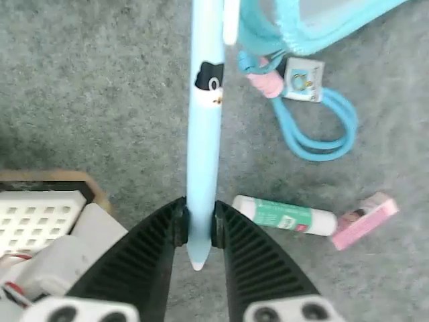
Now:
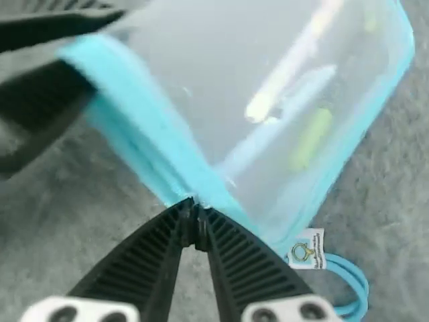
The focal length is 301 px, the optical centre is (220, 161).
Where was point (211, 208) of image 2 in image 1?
moved
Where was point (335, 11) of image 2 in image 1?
out of view
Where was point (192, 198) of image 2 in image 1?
moved
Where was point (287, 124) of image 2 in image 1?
out of view
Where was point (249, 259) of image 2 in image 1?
on the gripper
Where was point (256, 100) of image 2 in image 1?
out of view
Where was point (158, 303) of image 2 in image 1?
on the gripper
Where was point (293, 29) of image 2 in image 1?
out of view
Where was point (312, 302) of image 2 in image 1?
on the gripper
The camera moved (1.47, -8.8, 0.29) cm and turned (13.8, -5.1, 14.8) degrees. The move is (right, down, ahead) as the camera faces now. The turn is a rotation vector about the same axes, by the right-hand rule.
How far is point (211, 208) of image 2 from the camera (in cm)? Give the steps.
Same point in image 1: it moved, so can't triangulate
Depth ≈ 11.8 cm
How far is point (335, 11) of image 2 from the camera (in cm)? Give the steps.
Same point in image 1: out of view, so can't triangulate
Depth ≈ 19.8 cm
